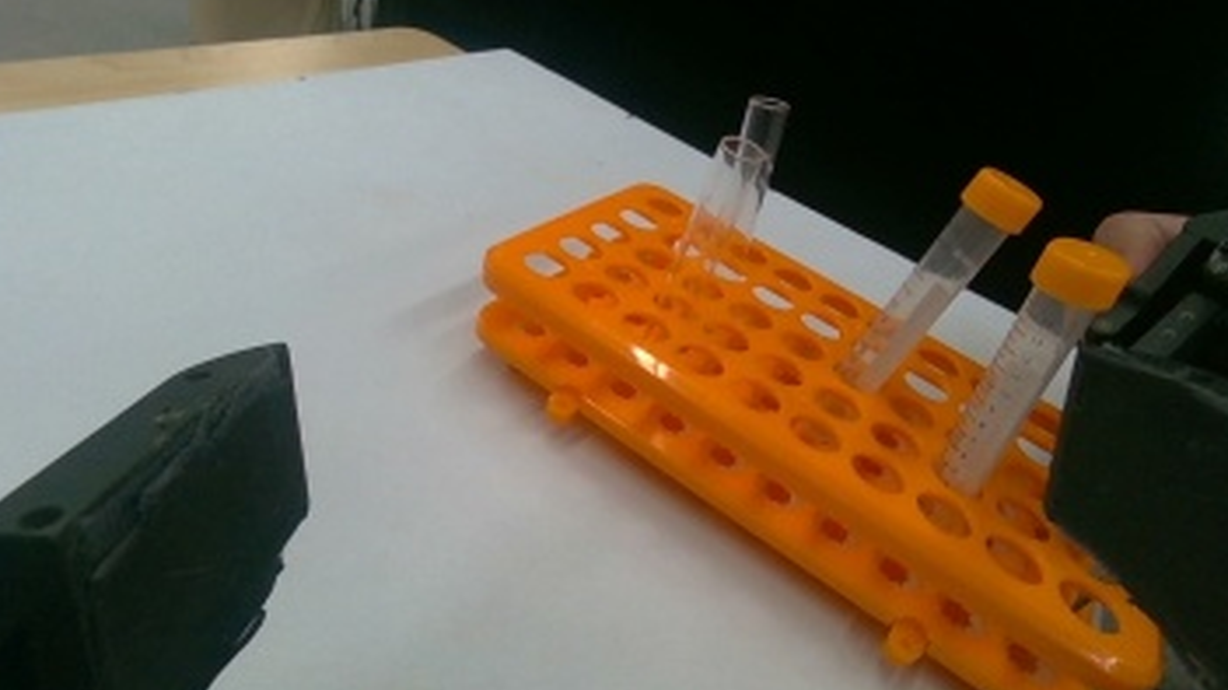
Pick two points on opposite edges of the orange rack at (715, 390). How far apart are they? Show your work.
Real span: about 24.2 cm
Edges: (543, 224), (1159, 669)
Apparent span = sqrt((1159 - 543)^2 + (669 - 224)^2) = 760 px
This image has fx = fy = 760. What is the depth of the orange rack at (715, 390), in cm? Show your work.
Depth = focal length * real span / apparent span = 760 * 24.2 / 760 = 24.2 cm
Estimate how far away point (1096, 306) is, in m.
0.201
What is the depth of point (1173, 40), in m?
0.826
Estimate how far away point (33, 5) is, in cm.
177.4
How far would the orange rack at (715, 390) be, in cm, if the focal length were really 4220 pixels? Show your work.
Depth = focal length * real span / apparent span = 4220 * 24.2 / 760 = 134.4 cm
